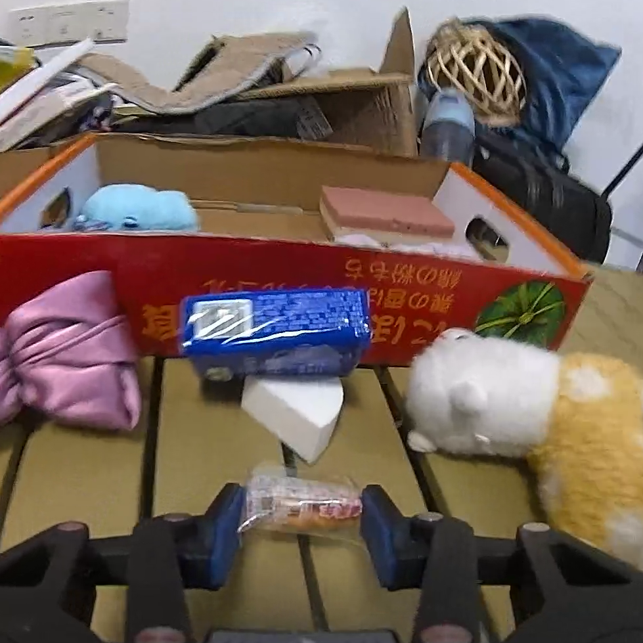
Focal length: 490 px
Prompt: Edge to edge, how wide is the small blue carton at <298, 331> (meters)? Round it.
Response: About 0.04 meters, judging by the image.

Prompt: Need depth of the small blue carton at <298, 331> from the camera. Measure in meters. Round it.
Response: 0.19 meters, roughly.

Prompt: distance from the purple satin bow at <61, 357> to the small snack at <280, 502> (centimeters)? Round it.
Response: ~10 centimeters

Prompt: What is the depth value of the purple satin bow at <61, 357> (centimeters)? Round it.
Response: Depth: 18 centimeters.

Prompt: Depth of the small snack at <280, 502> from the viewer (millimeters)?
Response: That's 150 millimeters.

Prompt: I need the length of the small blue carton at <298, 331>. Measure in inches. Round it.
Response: around 3 inches

